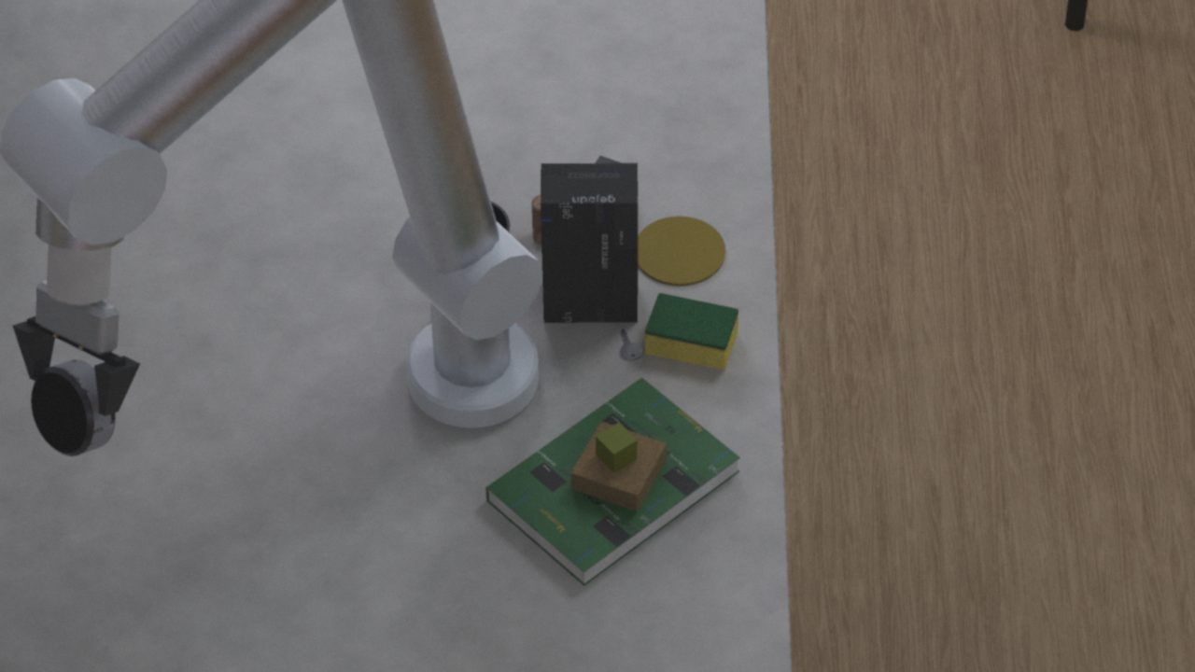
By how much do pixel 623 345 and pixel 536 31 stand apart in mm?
493

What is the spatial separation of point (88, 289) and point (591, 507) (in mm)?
605

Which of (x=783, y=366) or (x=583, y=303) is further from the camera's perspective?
(x=783, y=366)

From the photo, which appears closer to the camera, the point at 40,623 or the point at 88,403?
the point at 88,403

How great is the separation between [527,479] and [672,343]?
0.23 m

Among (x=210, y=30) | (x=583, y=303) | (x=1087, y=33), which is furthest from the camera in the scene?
(x=1087, y=33)

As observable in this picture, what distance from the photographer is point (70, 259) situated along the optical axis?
2987mm

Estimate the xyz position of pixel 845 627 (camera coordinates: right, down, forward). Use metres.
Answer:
(0.302, 0.356, 4.073)

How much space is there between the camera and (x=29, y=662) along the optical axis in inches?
127.98

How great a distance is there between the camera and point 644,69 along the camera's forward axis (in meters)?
3.79

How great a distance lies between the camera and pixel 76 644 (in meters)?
3.26

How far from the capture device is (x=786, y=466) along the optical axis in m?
4.24

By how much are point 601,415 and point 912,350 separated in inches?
40.65

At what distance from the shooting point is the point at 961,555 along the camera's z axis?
414.5 cm

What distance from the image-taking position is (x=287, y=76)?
378.8cm

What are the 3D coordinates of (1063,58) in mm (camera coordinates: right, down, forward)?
(661, -393, 4730)

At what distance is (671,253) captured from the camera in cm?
359.8
